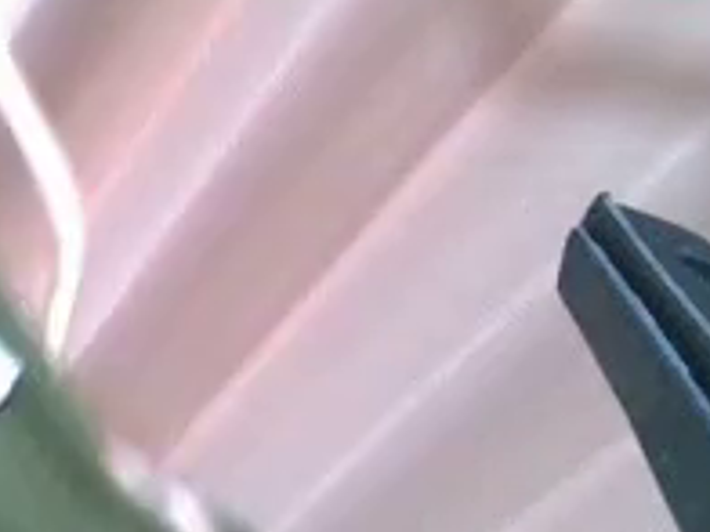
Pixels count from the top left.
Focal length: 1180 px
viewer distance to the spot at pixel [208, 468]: 32.7 inches
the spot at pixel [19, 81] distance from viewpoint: 29.2 inches
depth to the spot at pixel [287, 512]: 32.0 inches
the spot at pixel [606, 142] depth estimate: 25.8 inches
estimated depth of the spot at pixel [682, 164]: 25.4 inches
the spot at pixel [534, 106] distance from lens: 26.0 inches
